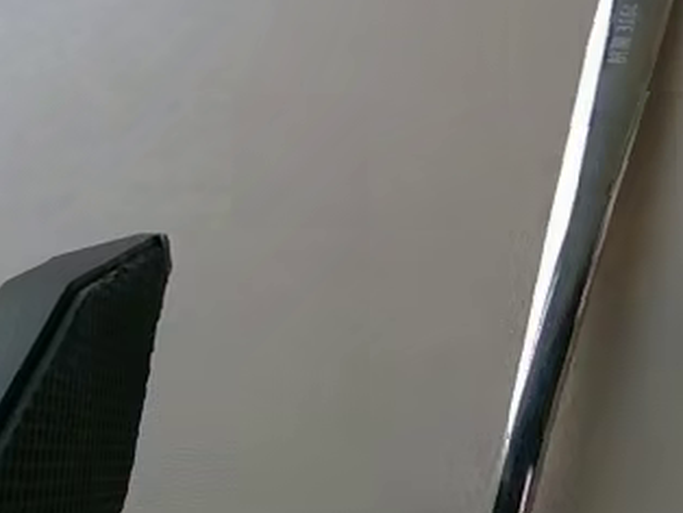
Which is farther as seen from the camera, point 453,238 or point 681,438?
point 453,238

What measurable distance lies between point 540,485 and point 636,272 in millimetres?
35

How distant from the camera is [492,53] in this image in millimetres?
153

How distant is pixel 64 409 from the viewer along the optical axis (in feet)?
0.24

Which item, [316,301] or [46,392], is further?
[316,301]

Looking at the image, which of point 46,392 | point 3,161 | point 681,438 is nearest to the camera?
point 46,392

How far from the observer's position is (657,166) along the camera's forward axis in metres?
0.13

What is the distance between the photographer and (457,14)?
160 millimetres

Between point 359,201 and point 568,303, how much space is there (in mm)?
40

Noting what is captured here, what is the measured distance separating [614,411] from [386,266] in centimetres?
4.1

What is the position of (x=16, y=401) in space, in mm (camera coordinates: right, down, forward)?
(-24, 11, 66)

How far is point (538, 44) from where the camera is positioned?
15.1cm

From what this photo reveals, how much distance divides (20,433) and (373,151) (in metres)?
0.10

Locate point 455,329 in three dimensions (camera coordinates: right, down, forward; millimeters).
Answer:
(17, 11, 128)

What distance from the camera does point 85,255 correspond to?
0.09 metres

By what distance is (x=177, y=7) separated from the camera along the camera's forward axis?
0.596 feet

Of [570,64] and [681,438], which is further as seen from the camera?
[570,64]

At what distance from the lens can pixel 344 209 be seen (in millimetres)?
145

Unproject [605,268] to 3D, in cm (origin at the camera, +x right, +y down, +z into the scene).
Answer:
(4.0, 0.2, 12.7)

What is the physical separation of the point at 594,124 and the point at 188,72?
0.265 feet

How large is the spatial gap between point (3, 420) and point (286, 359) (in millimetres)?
70

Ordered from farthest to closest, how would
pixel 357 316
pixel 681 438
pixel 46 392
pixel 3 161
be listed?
pixel 3 161 → pixel 357 316 → pixel 681 438 → pixel 46 392

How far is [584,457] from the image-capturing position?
0.12 meters
